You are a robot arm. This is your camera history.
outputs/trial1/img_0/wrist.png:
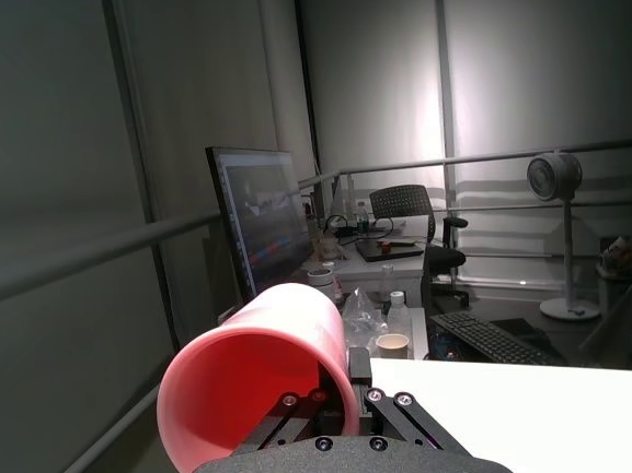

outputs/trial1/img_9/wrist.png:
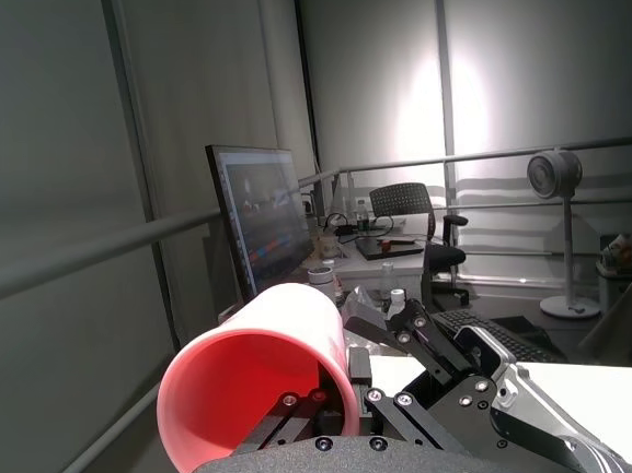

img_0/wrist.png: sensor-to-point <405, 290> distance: 1.44 m
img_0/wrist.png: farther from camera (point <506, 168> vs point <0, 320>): point <506, 168>
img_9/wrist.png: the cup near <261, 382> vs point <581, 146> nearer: the cup near <261, 382>
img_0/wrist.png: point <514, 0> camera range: 2.57 m
